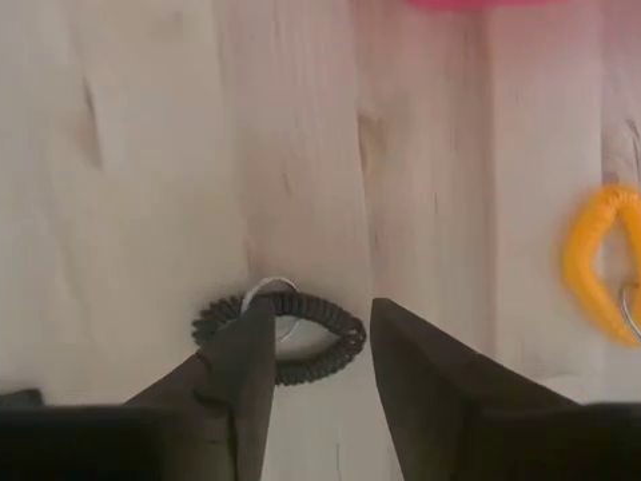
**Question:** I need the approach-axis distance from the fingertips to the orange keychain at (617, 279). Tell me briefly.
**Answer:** Close to 6.5 centimetres.

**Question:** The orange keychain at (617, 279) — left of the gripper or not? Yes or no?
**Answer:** No

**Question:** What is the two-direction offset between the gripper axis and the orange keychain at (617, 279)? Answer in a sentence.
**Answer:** Move the gripper 12.7 centimetres right and 2.1 centimetres down.

